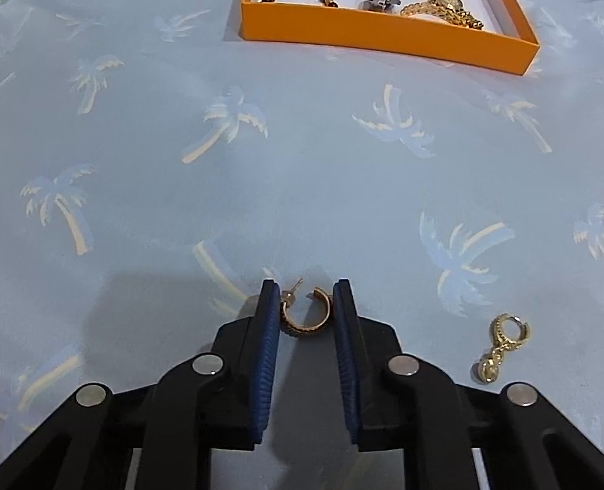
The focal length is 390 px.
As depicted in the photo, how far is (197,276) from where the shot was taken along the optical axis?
13.6 centimetres

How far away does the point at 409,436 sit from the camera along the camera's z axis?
70 millimetres

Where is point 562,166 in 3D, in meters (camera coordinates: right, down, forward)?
(0.148, -0.039, 0.181)

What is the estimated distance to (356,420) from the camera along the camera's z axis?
2.91 inches

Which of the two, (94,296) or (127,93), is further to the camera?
(127,93)

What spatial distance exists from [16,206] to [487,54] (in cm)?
29.1

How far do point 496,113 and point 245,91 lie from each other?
0.147m

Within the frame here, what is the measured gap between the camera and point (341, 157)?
0.563 feet

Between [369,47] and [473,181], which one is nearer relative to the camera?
[473,181]

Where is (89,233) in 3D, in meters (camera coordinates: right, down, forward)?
(-0.086, -0.002, 0.141)

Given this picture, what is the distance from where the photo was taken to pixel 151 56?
209 mm

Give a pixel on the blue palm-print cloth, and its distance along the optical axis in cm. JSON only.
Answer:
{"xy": [242, 171], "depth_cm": 16.4}

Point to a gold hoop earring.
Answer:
(305, 320)

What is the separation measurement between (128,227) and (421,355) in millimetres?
119

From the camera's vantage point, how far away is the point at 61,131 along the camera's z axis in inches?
6.72

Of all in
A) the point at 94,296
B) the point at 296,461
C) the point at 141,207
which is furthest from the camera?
the point at 141,207

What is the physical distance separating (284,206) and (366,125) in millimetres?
66

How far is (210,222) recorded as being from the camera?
0.148m

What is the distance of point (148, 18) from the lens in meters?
0.236

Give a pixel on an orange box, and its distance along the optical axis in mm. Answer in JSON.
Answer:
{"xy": [387, 36], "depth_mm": 216}

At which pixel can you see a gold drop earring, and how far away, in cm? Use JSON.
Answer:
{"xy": [504, 344], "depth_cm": 12.5}
